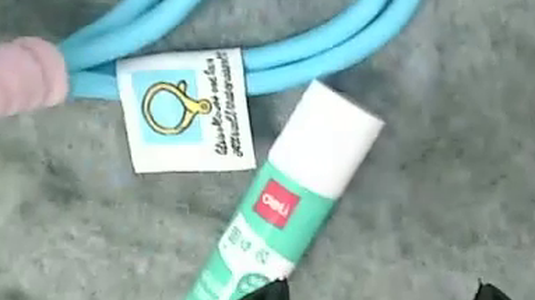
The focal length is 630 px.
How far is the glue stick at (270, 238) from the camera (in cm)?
16.7
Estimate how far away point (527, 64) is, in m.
0.164
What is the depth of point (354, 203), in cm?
17.1
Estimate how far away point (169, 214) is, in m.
0.172
